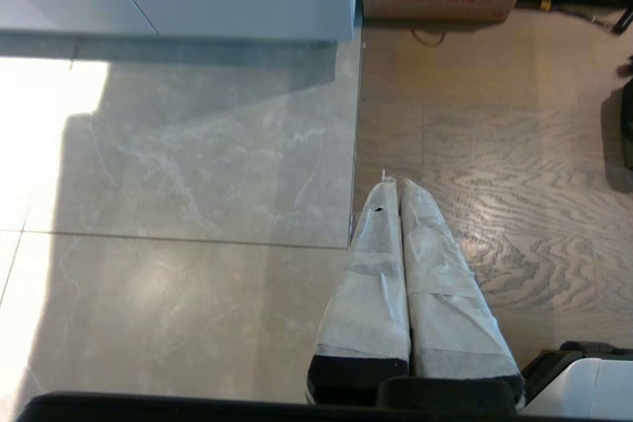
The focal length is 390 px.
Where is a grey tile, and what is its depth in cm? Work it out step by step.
Position in the image: (207, 150)
Edges: (65, 127), (354, 143)
Size in pixels = sqrt((354 - 65)^2 + (143 - 127)^2) = 289 px
True size ≈ 58.9 cm
Distance from the camera = focal length * true size / size in pixels = 390 * 58.9 / 289 = 79.5 cm
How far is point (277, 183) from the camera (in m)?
0.726
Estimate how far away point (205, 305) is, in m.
0.670
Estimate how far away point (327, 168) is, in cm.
73.4
